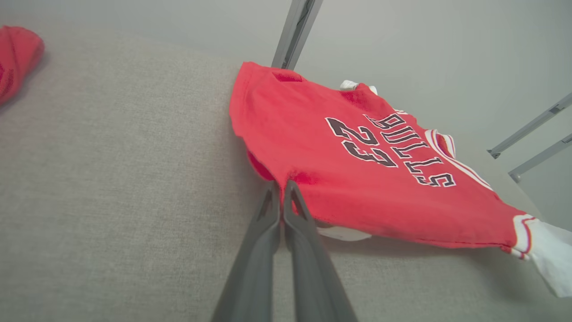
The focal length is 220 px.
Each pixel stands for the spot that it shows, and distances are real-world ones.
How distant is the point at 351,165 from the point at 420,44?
611mm

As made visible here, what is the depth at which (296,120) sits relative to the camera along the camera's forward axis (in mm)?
267

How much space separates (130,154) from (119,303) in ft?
0.368

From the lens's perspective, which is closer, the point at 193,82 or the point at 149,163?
the point at 149,163

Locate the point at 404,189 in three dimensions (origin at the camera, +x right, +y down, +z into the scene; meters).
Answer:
(0.127, 0.019, 0.234)

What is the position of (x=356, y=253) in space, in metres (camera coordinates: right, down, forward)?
(0.065, 0.075, 0.201)

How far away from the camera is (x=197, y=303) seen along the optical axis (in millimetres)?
140

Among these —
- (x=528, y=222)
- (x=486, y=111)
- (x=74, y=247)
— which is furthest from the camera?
(x=486, y=111)

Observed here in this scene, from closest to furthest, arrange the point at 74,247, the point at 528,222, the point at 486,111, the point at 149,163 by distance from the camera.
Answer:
1. the point at 74,247
2. the point at 149,163
3. the point at 528,222
4. the point at 486,111

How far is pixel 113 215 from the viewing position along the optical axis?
5.90 inches

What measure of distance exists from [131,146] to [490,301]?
0.397m

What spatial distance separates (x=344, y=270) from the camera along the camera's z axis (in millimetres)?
188

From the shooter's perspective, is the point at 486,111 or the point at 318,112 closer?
the point at 318,112

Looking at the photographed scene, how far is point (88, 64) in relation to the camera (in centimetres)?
23.0

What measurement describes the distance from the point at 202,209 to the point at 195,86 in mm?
167

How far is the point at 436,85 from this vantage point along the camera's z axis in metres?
0.716

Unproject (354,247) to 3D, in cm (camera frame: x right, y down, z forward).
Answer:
(6.4, 7.0, 20.4)

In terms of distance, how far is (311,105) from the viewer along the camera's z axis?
0.306m

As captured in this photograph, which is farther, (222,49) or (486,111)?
(486,111)

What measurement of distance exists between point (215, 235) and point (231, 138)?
104 millimetres

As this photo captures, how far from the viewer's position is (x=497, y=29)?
57.6 centimetres

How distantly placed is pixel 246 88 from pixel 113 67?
150mm

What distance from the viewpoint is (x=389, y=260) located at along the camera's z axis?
210 mm
